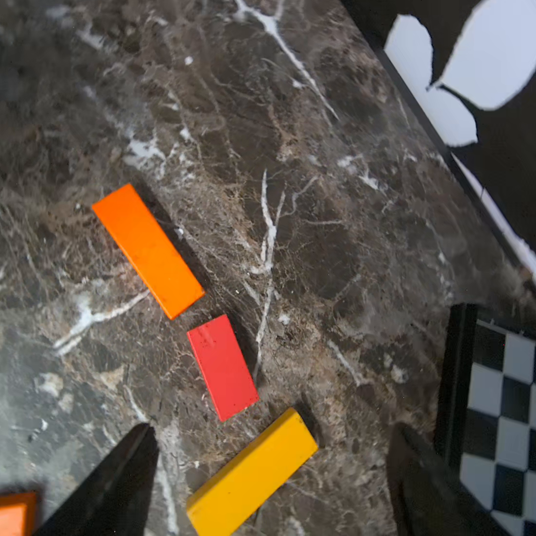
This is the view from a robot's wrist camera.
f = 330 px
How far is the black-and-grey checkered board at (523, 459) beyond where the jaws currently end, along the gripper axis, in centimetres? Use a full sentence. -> In the pointing direction, the distance still to close between the jaws and the black-and-grey checkered board at (523, 459) is 10.5 centimetres.
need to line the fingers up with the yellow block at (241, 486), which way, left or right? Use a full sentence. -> In this image, the yellow block at (241, 486) sits on the gripper's left.
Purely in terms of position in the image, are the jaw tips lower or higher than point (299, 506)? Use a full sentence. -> The jaw tips are higher in the image.
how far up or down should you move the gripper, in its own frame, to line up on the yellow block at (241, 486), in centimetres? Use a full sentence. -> The TCP, moving up or down in the end effector's frame to center on the yellow block at (241, 486), needs to go 13.8 centimetres down.
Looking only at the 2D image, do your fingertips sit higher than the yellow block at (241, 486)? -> Yes.
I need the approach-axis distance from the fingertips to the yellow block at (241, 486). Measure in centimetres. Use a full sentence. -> In the pointing direction, the distance still to close between the jaws and the yellow block at (241, 486) is 6.7 centimetres.
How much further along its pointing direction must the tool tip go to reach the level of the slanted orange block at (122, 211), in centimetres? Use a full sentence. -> The axial distance from the jaws to the slanted orange block at (122, 211) is 14.7 centimetres.
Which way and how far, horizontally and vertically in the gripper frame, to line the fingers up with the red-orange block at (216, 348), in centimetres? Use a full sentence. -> Aligning the claw with the red-orange block at (216, 348) in the gripper frame takes 3.7 centimetres to the left and 6.8 centimetres down.
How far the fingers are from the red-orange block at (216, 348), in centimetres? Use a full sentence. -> The red-orange block at (216, 348) is located 13.6 centimetres from the end effector's fingertips.
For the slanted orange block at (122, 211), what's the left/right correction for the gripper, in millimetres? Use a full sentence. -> The TCP must translate sideways to align with the slanted orange block at (122, 211), by 101 millimetres to the left.
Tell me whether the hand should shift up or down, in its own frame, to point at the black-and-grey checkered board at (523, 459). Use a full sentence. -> In the gripper frame, the vertical direction toward the black-and-grey checkered board at (523, 459) is down.
